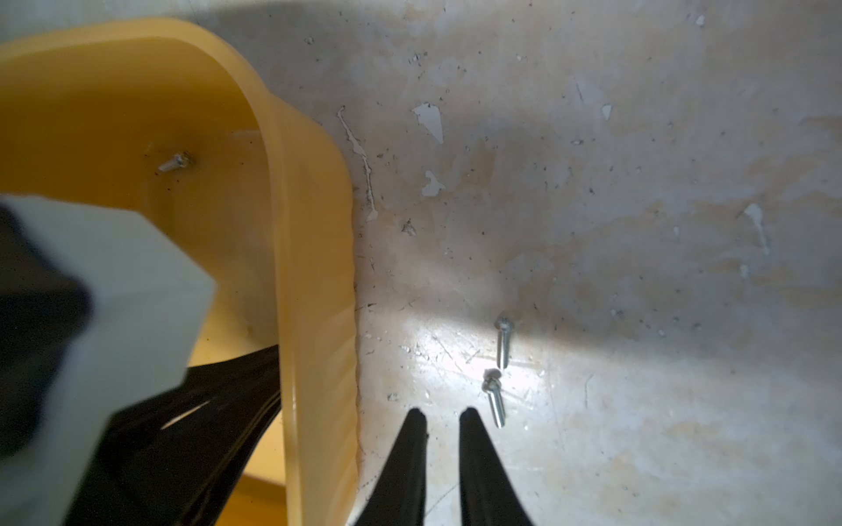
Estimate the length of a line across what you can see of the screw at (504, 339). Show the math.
Physical size ≈ 2.4 cm
Opposite edges: (504, 317), (504, 369)
Size in pixels = 369 - 317 = 52 px
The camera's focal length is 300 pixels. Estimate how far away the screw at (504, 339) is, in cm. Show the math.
Distance = focal length * physical size / size in pixels = 300 * 2.4 / 52 = 13.8 cm
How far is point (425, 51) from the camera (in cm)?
13.8
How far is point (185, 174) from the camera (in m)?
0.17
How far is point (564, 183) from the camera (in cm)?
13.1
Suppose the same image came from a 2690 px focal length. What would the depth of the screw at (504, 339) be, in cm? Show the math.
Distance = focal length * physical size / size in pixels = 2690 * 2.4 / 52 = 124.2 cm
